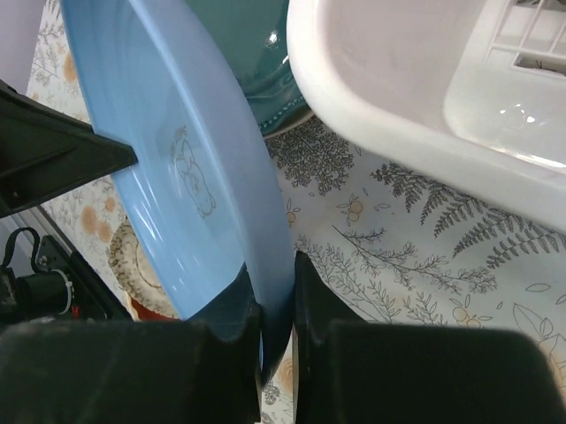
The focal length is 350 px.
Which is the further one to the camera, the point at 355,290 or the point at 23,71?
the point at 23,71

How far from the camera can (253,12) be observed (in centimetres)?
25.3

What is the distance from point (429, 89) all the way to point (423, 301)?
0.15 metres

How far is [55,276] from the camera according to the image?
485 mm

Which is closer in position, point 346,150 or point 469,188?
point 469,188

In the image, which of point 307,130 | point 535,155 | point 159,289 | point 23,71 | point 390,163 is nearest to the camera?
point 535,155

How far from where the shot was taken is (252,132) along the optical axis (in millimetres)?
90

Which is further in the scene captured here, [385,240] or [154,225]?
[385,240]

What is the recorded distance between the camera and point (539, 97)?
7.47 inches

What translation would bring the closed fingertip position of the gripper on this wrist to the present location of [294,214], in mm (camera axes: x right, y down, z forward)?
(12, -21, 155)

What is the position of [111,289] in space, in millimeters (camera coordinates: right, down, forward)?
(-227, 97, 457)

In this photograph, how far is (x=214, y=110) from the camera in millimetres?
82

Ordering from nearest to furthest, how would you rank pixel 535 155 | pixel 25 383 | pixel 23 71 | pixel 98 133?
1. pixel 25 383
2. pixel 535 155
3. pixel 98 133
4. pixel 23 71

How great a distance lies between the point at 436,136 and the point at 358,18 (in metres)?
0.06

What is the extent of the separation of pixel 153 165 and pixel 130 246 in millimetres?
206

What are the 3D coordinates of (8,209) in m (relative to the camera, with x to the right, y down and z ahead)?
(-0.166, -0.004, 0.207)

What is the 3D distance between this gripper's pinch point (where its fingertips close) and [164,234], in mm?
107

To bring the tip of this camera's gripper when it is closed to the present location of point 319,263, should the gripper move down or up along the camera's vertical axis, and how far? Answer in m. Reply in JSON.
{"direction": "down", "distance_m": 0.021}

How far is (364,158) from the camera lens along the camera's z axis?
0.884 feet

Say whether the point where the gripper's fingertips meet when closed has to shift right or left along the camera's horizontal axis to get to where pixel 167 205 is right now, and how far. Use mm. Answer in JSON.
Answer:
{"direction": "left", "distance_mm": 71}

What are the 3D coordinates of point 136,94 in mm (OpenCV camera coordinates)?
(-82, -67, 192)

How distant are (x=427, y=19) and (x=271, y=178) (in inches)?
5.02

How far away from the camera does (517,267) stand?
0.721 ft

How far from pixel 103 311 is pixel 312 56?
1.554ft

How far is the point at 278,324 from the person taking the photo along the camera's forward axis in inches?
3.88

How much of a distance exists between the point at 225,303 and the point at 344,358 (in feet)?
0.20

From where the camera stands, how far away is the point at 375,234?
267 millimetres
